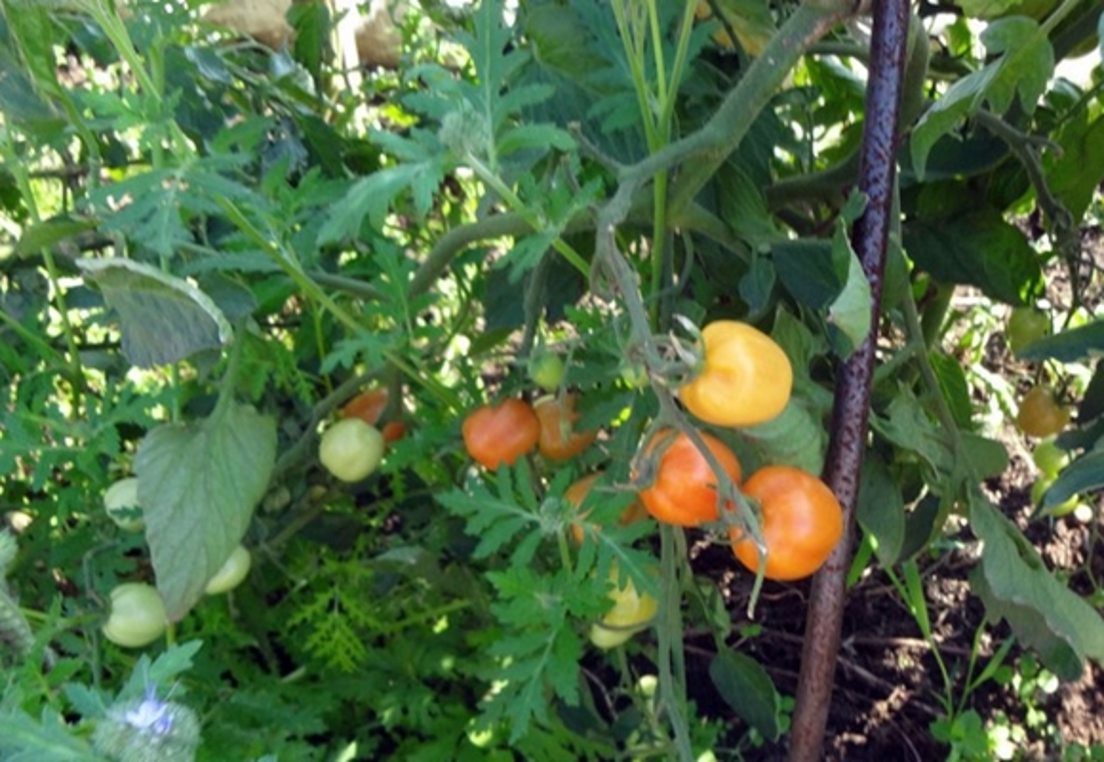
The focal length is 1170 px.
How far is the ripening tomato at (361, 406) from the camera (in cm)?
97.4
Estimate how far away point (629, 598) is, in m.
0.861
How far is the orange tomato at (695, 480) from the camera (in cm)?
66.7
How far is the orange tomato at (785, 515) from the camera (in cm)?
67.5
